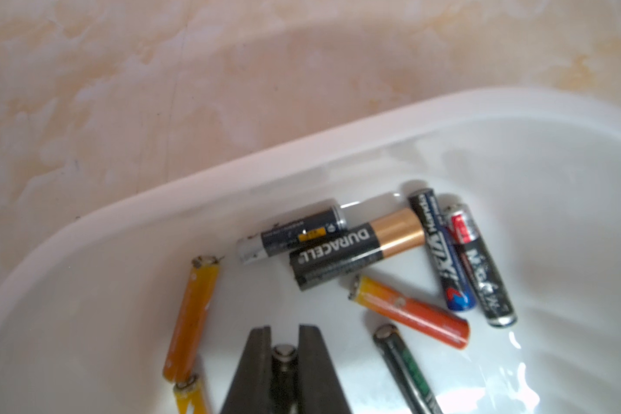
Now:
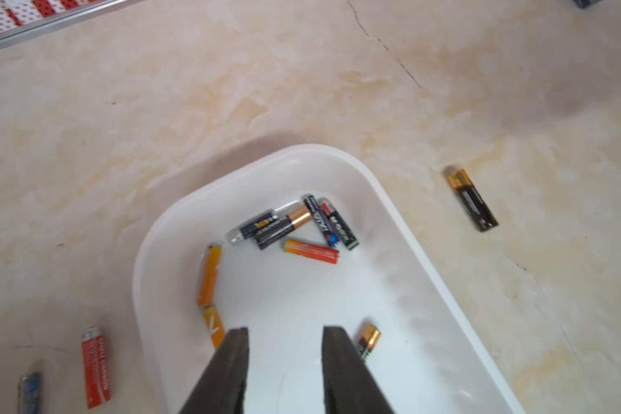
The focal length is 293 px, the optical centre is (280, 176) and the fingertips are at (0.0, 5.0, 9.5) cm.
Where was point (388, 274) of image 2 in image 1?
[572, 392]
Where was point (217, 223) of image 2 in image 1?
[221, 222]
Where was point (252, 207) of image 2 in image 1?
[297, 196]
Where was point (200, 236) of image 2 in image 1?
[185, 239]
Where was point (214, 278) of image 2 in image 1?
[200, 327]
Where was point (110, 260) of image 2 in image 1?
[7, 237]
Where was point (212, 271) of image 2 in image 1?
[197, 315]
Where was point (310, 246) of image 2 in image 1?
[410, 304]
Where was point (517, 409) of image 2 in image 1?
out of view
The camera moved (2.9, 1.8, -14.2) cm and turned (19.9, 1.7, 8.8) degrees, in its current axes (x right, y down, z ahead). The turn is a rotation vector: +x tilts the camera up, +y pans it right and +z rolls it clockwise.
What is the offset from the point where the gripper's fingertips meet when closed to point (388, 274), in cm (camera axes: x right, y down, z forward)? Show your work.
Same point in image 1: (572, 392)
Lens distortion: small
Corrected for the turn = (572, 392) rotated by (-19.9, -1.7, -8.8) degrees = (710, 522)
Disparity in x = 710 − 388 = 322 px
Pixels from centre = 710 − 280 = 430 px
Depth = (focal length × move right − pixels from centre × move ahead) ÷ disparity = (293 × 2.9 − 430 × (-14.2)) ÷ 322 = (849.7 − (-6106)) ÷ 322 = 6955.7 ÷ 322 = 21.6 cm
Right of the camera ≈ 8.0 cm
Down from the camera ≈ 6.8 cm
From the fingertips = (right, down, depth) − fingertips = (8.0, 6.8, 21.6) − (0.0, 5.0, 9.5) = (8.0, 1.8, 12.1) cm
Between the fingers? no
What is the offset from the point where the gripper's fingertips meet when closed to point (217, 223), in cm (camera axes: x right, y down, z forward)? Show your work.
Same point in image 1: (221, 222)
Lens distortion: small
Corrected for the turn = (221, 222) rotated by (-19.9, -1.7, -8.8) degrees = (221, 349)
Disparity in y = 349 − 223 = 126 px
Pixels from centre = 349 − 176 = 173 px
Depth = (focal length × move down − pixels from centre × move ahead) ÷ disparity = (293 × 1.8 − 173 × (-14.2)) ÷ 126 = (527.4 − (-2456.6)) ÷ 126 = 2984 ÷ 126 = 23.7 cm
Right of the camera ≈ -5.1 cm
Down from the camera ≈ 3.6 cm
From the fingertips = (right, down, depth) − fingertips = (-5.1, 3.6, 23.7) − (0.0, 5.0, 9.5) = (-5.1, -1.4, 14.2) cm
Between the fingers? no
